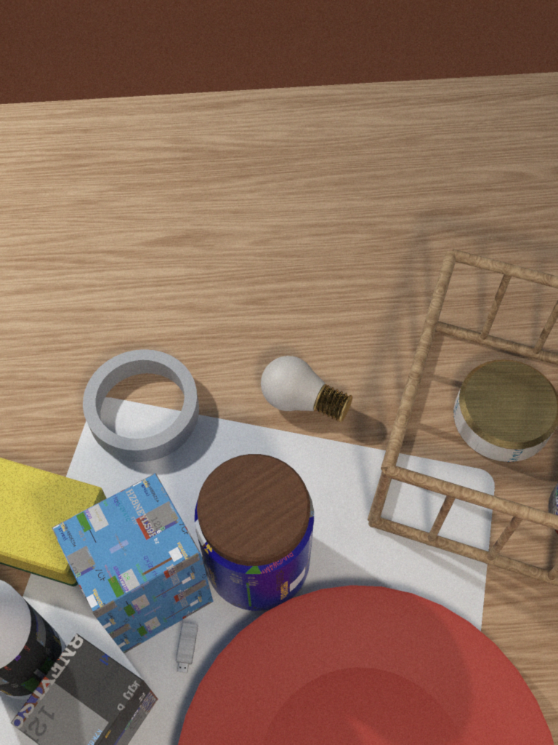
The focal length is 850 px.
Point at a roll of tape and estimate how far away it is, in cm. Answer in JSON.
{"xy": [126, 369], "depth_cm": 75.7}
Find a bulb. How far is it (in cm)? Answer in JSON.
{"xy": [301, 389], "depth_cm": 71.6}
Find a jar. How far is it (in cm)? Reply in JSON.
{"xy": [255, 531], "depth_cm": 56.7}
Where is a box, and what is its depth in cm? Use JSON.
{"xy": [86, 700], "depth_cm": 55.7}
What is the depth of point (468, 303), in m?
0.81
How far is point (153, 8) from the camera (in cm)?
222.8
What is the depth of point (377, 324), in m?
0.80
